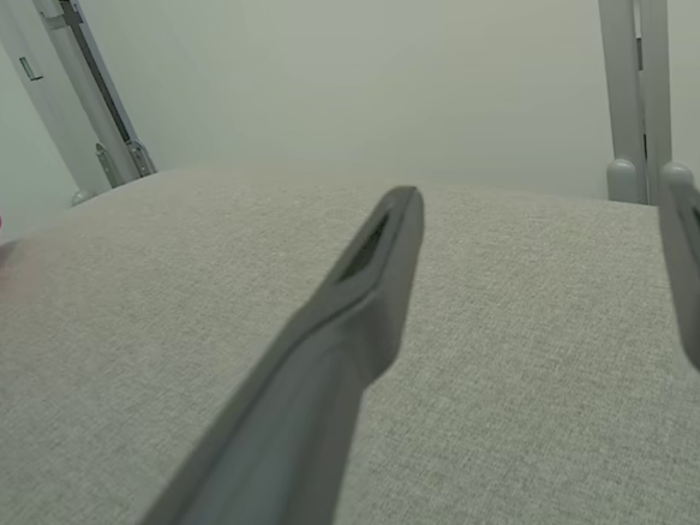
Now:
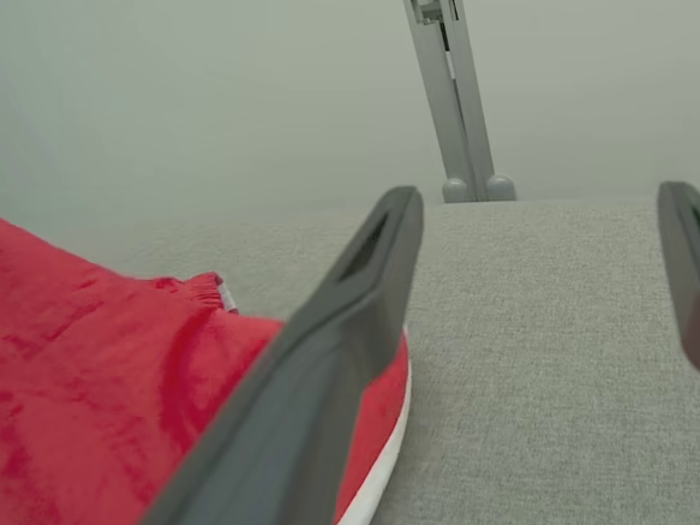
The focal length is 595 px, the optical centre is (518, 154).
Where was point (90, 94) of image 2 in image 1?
[259, 25]
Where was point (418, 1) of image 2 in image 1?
out of view
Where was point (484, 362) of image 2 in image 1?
[695, 512]
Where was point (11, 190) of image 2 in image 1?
[187, 111]
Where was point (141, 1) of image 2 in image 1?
out of view
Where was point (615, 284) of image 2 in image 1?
out of view
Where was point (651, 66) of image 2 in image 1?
out of view
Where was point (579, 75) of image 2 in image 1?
out of view
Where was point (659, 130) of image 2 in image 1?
out of view
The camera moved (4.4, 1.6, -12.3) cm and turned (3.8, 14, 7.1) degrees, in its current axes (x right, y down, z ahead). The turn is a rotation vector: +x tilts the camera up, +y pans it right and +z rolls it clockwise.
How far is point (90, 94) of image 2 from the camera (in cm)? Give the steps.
Match in image 1: (259, 25)
Lens distortion: too large to triangulate
Depth ≈ 93.1 cm
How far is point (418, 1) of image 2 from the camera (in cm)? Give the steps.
Match in image 1: out of view, so can't triangulate
Depth ≈ 78.7 cm
